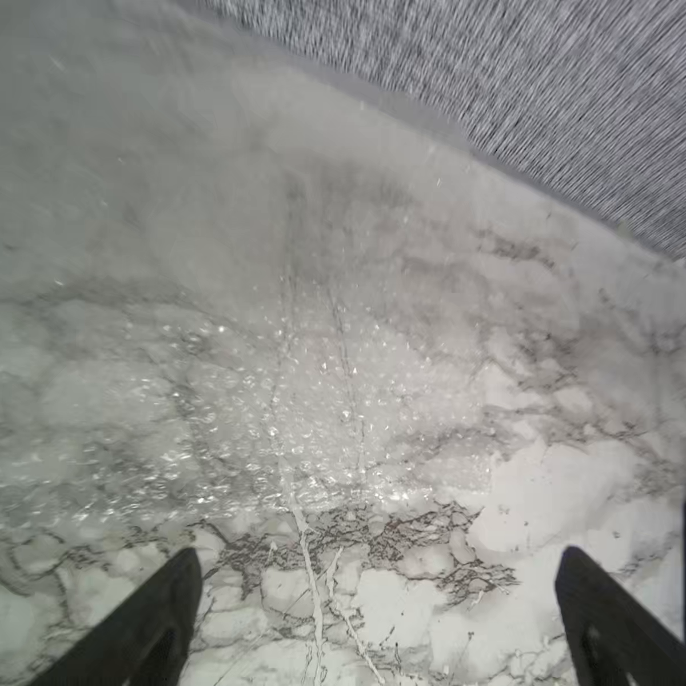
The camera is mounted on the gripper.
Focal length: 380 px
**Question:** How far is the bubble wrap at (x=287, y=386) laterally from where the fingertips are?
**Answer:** Probably 4.9 cm to the left.

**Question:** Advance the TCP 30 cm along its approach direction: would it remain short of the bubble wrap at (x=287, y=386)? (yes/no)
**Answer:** No.

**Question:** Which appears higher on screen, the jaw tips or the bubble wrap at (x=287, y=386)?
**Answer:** In the image, the bubble wrap at (x=287, y=386) appears higher than the jaw tips.

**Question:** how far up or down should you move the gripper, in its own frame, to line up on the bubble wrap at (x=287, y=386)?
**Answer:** You'd move 3.7 cm down.

